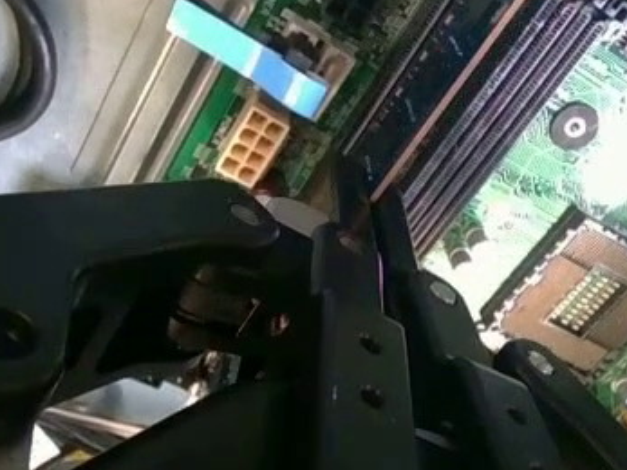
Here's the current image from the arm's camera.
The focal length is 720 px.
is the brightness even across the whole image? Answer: no, the right side is washed out
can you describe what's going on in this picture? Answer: a black mechanical gripper is reaching over a green computer circuit board. there are long dark slots running diagonally, a cream-coloured connector with square holes, a blue strip near the top and a square socket on the right. some bare grey metal shows at the upper left.
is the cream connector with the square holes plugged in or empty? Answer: it's empty, with its holes showing and nothing plugged in.
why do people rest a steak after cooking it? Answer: resting lets the juices settle so less runs out when you cut it.
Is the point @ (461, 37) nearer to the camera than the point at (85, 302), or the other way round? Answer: the point at (85, 302)
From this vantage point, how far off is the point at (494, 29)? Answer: about 14.7 centimetres
